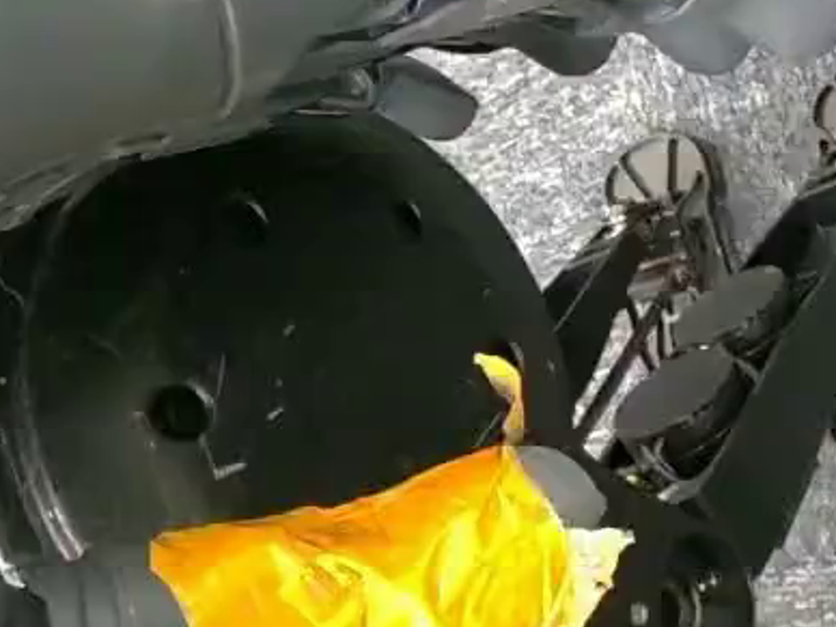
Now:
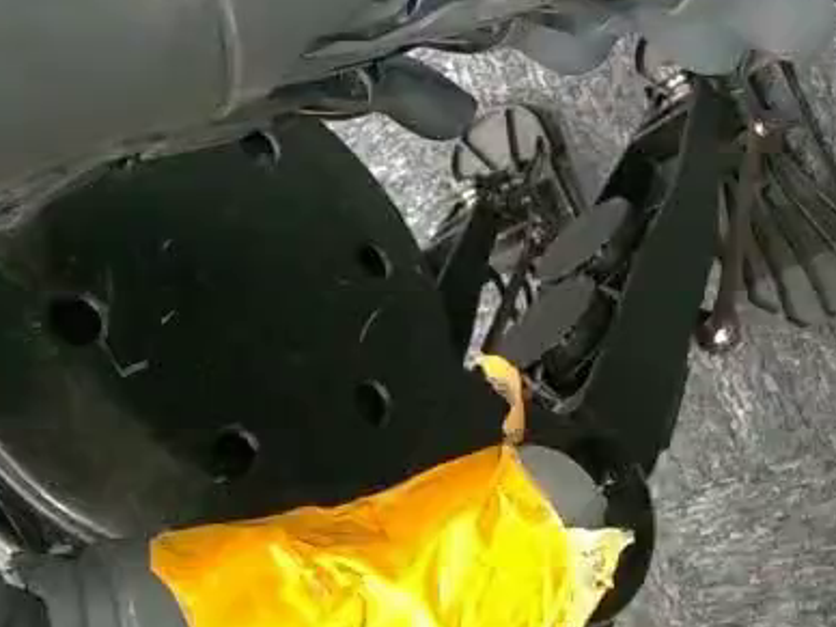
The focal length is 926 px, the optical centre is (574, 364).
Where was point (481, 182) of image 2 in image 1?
[633, 208]
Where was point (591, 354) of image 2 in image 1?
[718, 435]
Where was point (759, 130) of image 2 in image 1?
out of view
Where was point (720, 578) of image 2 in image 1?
out of view
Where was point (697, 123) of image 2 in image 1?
out of view
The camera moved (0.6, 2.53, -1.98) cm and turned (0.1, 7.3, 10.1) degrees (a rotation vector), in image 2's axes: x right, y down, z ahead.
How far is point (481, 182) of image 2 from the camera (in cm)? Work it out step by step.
Match in image 1: (633, 208)
Lens distortion: small
Corrected for the turn = (633, 208) rotated by (-0.1, -7.3, -10.1) degrees = (487, 212)
Disparity in y = 212 − 182 = 30 px
Pixels from centre = 212 − 364 = -152 px
Depth = (focal length × move down − pixels from centre × move ahead) ÷ disparity = (926 × 2.53 − (-152) × (-1.98)) ÷ 30 = (2342.78 − 300.96) ÷ 30 = 2041.82 ÷ 30 = 68.1 cm
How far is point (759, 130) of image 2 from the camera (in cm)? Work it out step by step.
Match in image 1: out of view, so can't triangulate
Depth ≈ 57.9 cm
